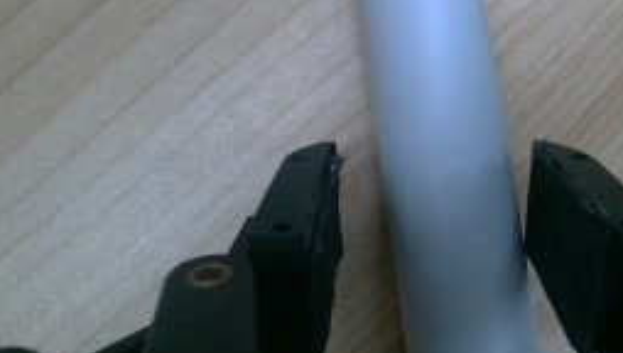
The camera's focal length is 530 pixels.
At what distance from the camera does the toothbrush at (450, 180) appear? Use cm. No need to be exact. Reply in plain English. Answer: Around 8 cm.
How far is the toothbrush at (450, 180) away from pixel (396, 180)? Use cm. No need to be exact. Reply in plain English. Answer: Approximately 1 cm.
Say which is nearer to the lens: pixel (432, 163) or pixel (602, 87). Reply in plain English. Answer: Pixel (432, 163) is the nearer one.
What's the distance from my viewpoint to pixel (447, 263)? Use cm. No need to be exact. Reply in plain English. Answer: Its depth is about 8 cm.
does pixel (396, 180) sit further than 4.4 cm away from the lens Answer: Yes
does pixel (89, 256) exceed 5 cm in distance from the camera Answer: Yes
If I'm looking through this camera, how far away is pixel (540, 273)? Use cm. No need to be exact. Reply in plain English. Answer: Depth: 9 cm.
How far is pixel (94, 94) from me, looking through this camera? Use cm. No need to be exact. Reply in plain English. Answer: Around 12 cm.
